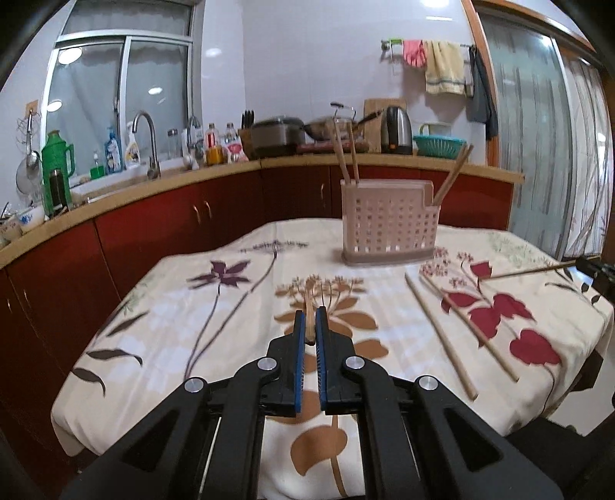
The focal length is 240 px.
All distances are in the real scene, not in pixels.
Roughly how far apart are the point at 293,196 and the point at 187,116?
3.545 feet

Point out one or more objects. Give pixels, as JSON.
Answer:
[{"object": "chopstick", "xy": [308, 319]}]

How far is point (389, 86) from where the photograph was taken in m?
1.061

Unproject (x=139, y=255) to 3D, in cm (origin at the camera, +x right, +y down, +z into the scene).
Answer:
(-53.1, -1.1, 60.1)

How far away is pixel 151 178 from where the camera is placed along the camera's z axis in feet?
3.041

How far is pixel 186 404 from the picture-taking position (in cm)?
5.2

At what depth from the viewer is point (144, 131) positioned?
95.6cm

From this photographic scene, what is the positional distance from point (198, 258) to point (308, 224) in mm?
343

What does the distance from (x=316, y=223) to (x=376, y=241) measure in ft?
1.131

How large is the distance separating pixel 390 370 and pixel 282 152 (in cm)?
115.3

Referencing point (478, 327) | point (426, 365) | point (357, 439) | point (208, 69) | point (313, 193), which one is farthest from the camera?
point (208, 69)

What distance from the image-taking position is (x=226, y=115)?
141.0 centimetres

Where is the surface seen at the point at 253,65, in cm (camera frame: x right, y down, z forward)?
(-44.1, -151.6, 135.6)

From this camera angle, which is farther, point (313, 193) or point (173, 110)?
point (173, 110)

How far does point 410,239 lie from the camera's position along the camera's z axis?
1.309ft

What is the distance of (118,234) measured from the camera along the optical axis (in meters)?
0.524

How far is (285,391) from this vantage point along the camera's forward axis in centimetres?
6.6

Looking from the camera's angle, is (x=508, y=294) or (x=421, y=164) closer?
(x=508, y=294)
